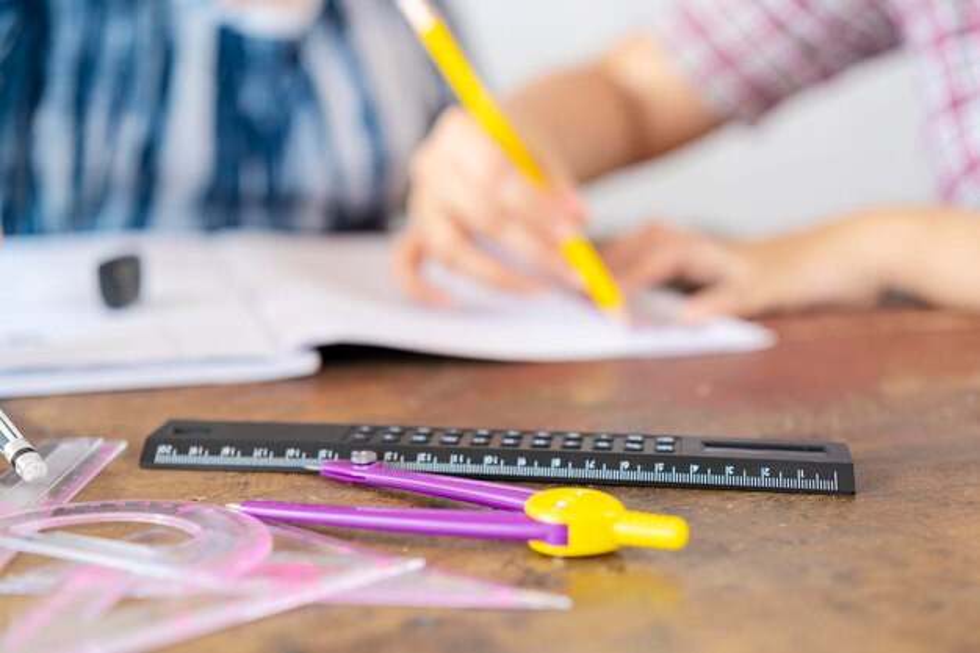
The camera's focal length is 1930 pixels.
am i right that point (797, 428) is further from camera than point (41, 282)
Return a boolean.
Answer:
false
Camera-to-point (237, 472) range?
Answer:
0.574 meters
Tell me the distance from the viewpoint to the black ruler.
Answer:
0.572 meters
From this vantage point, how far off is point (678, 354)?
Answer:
0.706 meters
